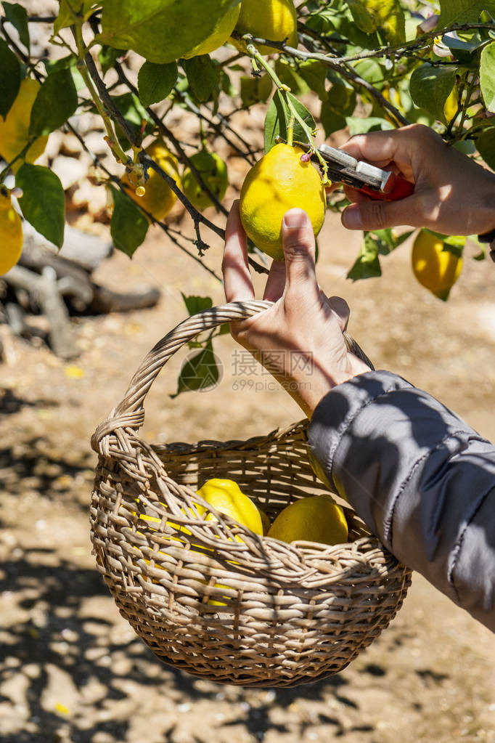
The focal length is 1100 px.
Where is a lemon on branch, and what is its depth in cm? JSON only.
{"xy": [279, 196], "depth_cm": 92.5}
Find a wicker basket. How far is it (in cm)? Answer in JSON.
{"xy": [224, 571], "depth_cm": 90.2}
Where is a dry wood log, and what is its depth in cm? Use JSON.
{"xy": [47, 306], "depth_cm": 304.0}
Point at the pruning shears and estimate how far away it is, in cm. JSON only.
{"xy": [361, 173], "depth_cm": 101.1}
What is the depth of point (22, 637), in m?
1.84
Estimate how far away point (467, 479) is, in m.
0.87
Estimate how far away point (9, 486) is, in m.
2.39
